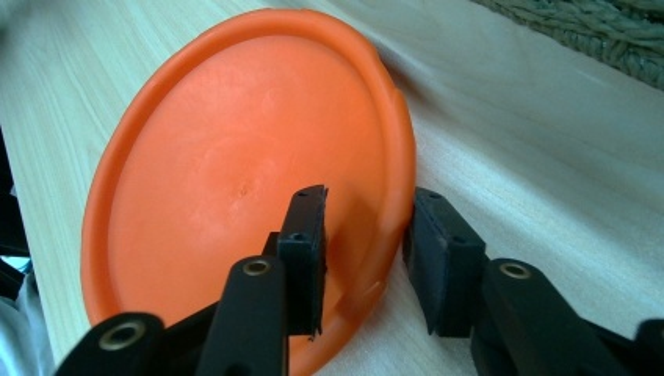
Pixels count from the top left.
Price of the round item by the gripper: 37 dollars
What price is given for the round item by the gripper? The price given is 37 dollars.
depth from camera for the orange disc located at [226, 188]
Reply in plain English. In this image, the depth of the orange disc located at [226, 188] is roughly 0.127 m.
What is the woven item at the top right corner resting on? The light wooden surface
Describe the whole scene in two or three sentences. A black two-fingered gripper has its fingers on either side of the rim of a round orange disc, which is above a pale wood-grain surface. Part of a woven, greenish item is visible in the top right corner. Some dark and pale shapes can be seen past the surface at the left edge.
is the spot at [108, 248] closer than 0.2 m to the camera yep
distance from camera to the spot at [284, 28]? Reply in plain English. Along the camera's viewing axis, the spot at [284, 28] is 0.125 m out.
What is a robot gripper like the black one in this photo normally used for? Grasping and moving objects
